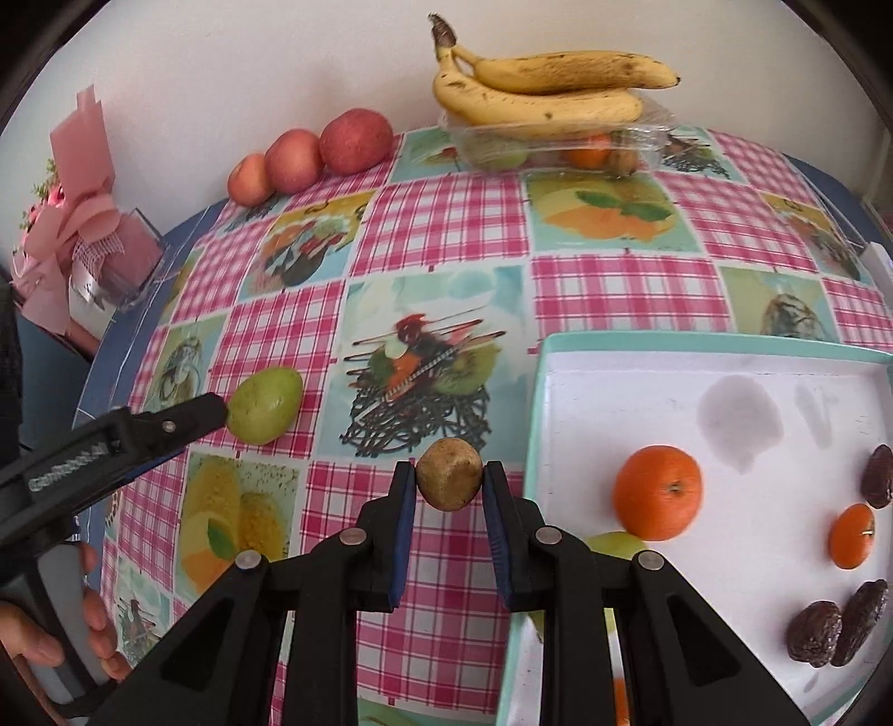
If a card slides sideways across the lens and the small brown fruit seen at column 451, row 467 is still visible after the pale green fruit seen at column 624, row 545 is hidden, which side did the card come from, left or right?
a. left
b. right
b.

Which way, left or right in the image, would the small brown fruit seen at column 451, row 467 be shoved if the pale green fruit seen at column 624, row 545 were pushed straight into it?
a. left
b. right
a.

